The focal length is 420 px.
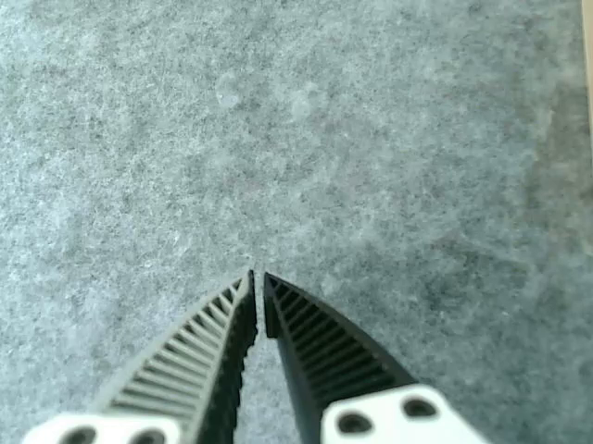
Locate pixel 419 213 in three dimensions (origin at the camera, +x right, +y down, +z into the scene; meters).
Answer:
(0.044, -0.004, 0.149)

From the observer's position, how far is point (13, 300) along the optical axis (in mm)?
179

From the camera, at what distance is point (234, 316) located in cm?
10.8

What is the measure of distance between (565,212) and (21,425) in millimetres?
219

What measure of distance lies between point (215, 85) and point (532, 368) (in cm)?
15.6

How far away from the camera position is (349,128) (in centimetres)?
16.0

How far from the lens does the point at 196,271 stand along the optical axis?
16.2cm

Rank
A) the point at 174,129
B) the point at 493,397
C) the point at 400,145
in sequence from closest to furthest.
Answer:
the point at 493,397 < the point at 400,145 < the point at 174,129

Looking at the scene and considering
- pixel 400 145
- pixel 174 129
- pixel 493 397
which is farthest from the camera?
pixel 174 129

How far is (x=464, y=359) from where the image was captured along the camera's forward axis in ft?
0.451

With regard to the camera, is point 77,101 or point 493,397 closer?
point 493,397

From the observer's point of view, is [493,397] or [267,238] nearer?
[493,397]

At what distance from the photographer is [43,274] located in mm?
178

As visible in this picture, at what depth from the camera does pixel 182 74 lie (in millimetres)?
180

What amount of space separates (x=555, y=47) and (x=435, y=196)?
2.70 inches

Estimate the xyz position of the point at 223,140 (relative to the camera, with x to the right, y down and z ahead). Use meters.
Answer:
(-0.029, -0.034, 0.170)

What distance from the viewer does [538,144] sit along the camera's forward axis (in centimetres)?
14.4

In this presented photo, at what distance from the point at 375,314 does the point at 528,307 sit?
0.160 feet

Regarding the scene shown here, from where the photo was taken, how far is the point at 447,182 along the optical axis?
14.9 centimetres

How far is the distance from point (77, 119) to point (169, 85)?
4.6 centimetres

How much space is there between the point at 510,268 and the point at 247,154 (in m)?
0.104

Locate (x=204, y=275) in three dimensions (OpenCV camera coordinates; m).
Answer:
(-0.035, 0.020, 0.161)
